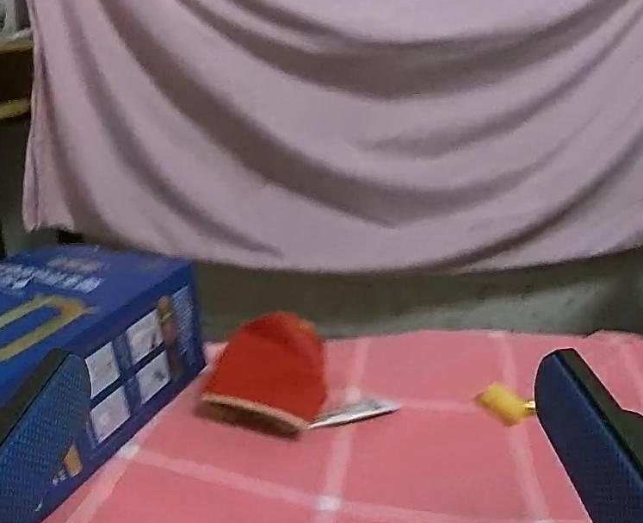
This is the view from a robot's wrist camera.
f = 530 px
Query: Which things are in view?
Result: In view are a blue box, a red object with a pale rim, a flat silvery item, a small yellow object, a checked cloth, a hanging cloth and two gripper fingers.
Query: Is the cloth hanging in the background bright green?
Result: No, it is a pale, dusky pink.
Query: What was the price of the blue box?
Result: The photo does not show its price.
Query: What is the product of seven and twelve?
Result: Eighty-four.
Query: So how far away from us is the pink sheet at (408, 36) in this picture?
Result: 916 millimeters
Query: Depth estimate for the small silver wrapper at (356, 411), please.
Result: 302 millimeters
Query: In this picture, how far from the camera is the spot at pixel (78, 40)?
Result: 942 millimeters
Query: Estimate the distance that separates the small silver wrapper at (356, 411) and the pink sheet at (408, 36).
Result: 808 millimeters
